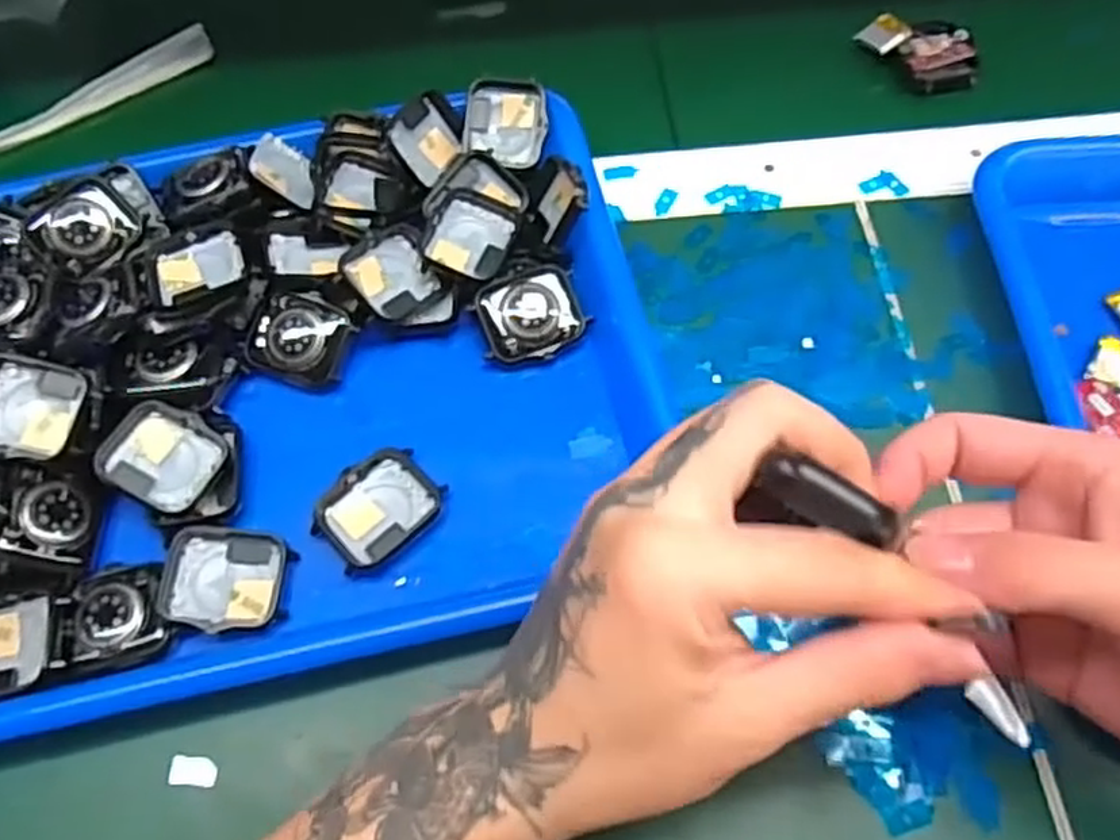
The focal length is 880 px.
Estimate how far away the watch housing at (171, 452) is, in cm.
34.7
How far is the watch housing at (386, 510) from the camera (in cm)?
34.4
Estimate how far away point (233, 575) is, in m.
0.325
